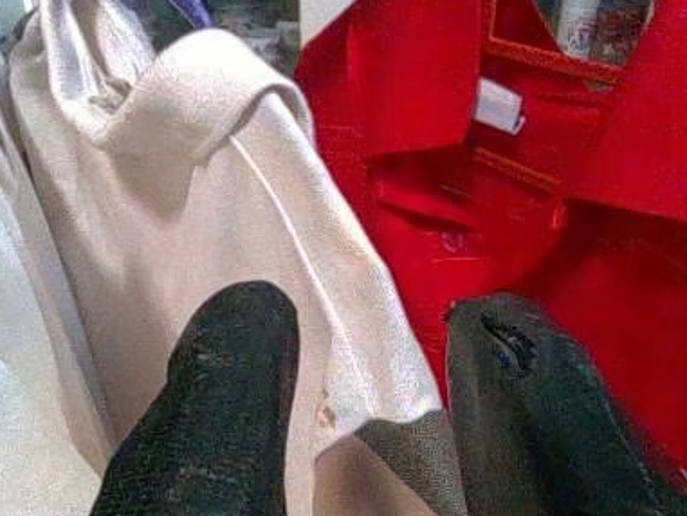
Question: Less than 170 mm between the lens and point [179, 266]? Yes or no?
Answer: No.

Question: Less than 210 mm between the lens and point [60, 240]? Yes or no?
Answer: No.

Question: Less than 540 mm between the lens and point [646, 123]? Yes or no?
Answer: Yes.

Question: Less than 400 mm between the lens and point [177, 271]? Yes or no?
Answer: Yes.

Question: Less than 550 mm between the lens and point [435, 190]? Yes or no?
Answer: Yes.

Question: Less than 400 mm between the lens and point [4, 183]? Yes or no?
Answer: Yes.

